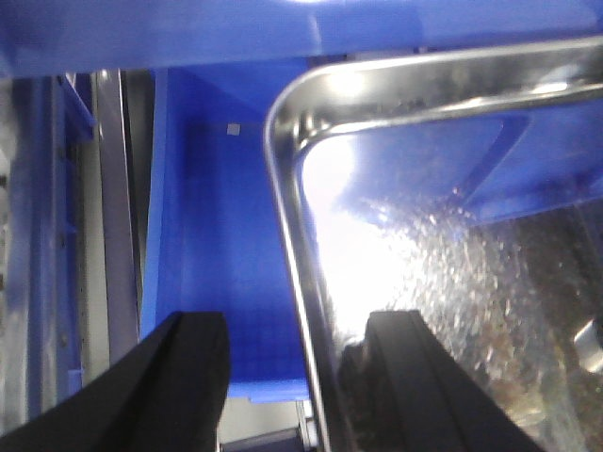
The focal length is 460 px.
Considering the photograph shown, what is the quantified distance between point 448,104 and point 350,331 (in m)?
0.097

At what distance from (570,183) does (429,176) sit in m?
0.074

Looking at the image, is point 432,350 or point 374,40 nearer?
point 432,350

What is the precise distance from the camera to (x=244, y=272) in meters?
0.707

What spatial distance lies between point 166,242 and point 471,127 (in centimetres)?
41.2

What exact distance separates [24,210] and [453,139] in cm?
18.3

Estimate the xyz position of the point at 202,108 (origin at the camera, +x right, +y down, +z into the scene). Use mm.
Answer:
(-149, -165, 797)

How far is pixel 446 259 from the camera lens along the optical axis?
0.185 meters

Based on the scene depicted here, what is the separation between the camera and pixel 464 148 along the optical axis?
19.2 cm

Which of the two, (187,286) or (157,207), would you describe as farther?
(187,286)

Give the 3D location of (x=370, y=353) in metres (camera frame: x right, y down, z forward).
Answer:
(0.018, 0.033, 0.104)

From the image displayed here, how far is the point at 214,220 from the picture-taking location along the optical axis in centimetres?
74.8

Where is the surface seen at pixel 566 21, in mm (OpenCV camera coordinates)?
(100, -67, 170)

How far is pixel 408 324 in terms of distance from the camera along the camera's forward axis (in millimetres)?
105

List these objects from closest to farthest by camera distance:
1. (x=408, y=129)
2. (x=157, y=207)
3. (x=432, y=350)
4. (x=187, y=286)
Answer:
(x=432, y=350) < (x=408, y=129) < (x=157, y=207) < (x=187, y=286)

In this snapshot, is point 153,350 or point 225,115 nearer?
point 153,350

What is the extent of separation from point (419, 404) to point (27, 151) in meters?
0.210

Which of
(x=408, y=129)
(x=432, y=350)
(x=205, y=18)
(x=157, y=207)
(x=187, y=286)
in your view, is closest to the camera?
(x=432, y=350)

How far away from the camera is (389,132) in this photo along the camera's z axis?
184mm

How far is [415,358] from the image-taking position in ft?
0.309

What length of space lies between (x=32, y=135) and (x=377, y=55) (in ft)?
0.543

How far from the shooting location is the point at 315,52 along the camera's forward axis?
0.557 ft

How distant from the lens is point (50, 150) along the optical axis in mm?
235
